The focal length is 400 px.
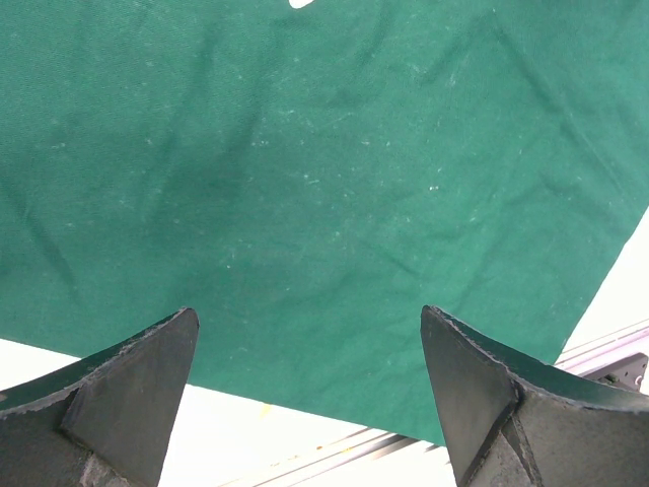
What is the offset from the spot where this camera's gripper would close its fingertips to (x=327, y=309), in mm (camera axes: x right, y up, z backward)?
(5, -19, -121)

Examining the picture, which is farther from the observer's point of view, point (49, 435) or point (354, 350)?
point (354, 350)

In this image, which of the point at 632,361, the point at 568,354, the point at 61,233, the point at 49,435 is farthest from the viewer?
the point at 632,361

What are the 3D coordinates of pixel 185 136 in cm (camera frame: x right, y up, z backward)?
(-7.3, 5.5, -19.8)

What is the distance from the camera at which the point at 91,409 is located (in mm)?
80

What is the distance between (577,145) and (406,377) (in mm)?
246

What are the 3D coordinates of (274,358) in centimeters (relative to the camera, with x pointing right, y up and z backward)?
(-3.8, -7.4, -26.2)

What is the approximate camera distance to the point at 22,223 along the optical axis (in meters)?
0.178

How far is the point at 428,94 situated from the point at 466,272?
5.67 inches

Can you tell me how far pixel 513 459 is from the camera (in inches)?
3.04

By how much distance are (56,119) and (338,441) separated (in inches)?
11.28

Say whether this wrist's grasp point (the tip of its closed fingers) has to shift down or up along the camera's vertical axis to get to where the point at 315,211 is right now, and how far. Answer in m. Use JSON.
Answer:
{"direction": "up", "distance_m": 0.046}

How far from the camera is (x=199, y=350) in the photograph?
9.31 inches

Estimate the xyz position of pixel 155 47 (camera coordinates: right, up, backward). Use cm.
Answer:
(-8.1, 9.2, -18.1)

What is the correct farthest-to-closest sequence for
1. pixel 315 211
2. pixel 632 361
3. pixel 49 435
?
pixel 632 361
pixel 315 211
pixel 49 435

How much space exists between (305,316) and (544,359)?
0.293 m

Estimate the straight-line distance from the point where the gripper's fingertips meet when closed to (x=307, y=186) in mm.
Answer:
107

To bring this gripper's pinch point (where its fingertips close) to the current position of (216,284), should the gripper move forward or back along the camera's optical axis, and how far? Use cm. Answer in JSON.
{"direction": "forward", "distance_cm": 8.1}

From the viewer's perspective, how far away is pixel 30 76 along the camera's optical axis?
0.541ft

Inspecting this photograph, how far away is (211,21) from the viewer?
188mm

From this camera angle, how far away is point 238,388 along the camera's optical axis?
0.257 metres

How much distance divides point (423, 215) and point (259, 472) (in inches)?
8.78

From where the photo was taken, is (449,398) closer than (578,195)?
Yes

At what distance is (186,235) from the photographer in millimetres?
213

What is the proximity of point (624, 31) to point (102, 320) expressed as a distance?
1.421 ft

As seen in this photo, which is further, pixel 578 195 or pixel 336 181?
pixel 578 195

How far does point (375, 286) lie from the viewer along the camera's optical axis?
0.283 meters
